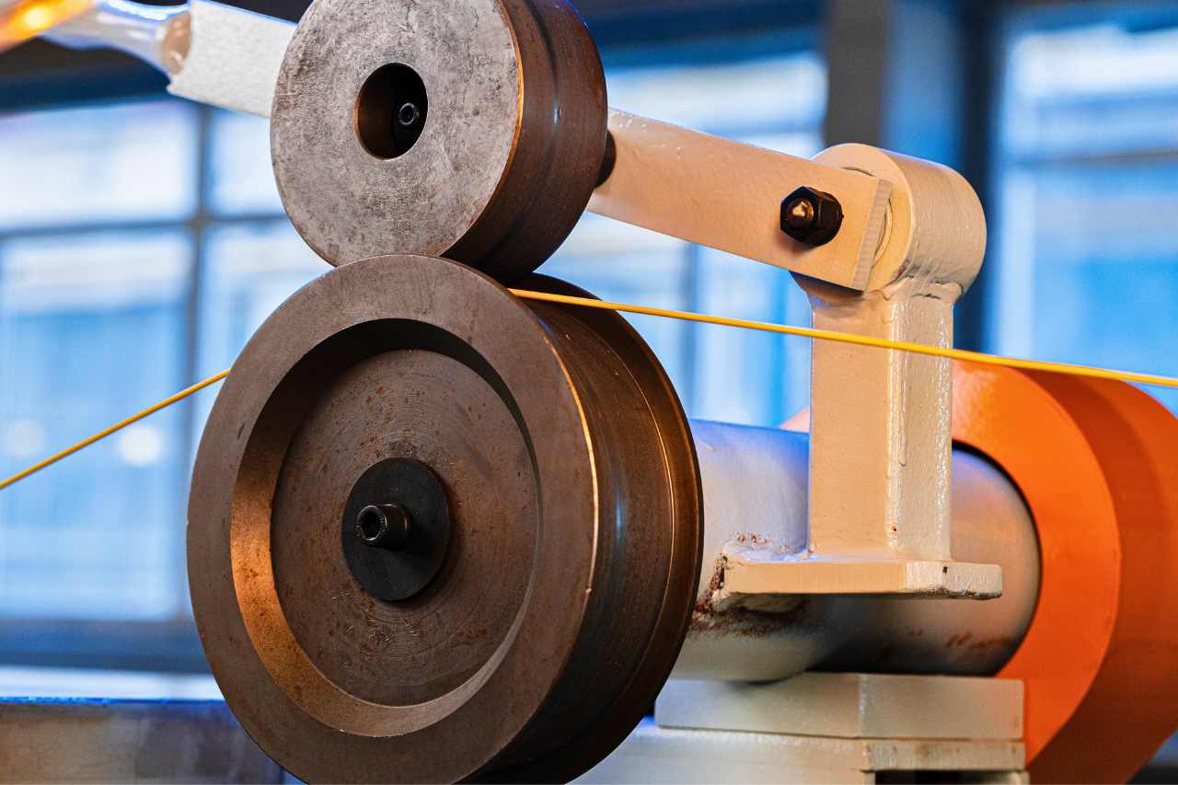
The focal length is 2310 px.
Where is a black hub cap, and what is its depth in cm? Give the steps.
Pixel: (396, 528)
Edge pixels: (387, 601), (403, 458)
Size in pixels = sqrt((403 - 387)^2 + (601 - 458)^2) = 144 px
Physical size: about 5.2 cm
Depth = focal length * physical size / size in pixels = 2310 * 5.2 / 144 = 83.4 cm
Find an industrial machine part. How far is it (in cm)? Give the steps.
Pixel: (513, 528)
Edge pixels: (440, 259), (443, 779)
Size in pixels = sqrt((443 - 440)^2 + (779 - 259)^2) = 520 px
Physical size: about 18.9 cm
Depth = focal length * physical size / size in pixels = 2310 * 18.9 / 520 = 84.0 cm
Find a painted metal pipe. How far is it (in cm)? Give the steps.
Pixel: (849, 622)
Edge pixels: (705, 555), (1037, 597)
Size in pixels = sqrt((1037 - 705)^2 + (597 - 555)^2) = 335 px
Physical size: about 15.0 cm
Depth = focal length * physical size / size in pixels = 2310 * 15.0 / 335 = 103.4 cm
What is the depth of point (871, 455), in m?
0.940
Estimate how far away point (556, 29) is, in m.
0.861
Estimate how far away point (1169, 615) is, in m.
1.106
